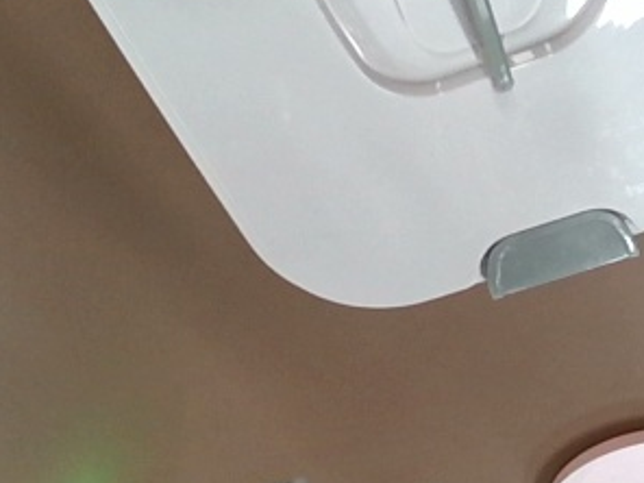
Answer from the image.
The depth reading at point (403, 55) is 292 mm.
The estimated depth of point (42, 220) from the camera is 529 mm.
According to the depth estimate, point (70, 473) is 696 mm from the camera.
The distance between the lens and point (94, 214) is 525 mm.
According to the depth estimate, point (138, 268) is 553 mm from the camera.
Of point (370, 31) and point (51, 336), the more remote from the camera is point (51, 336).
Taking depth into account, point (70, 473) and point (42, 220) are 263 mm apart.
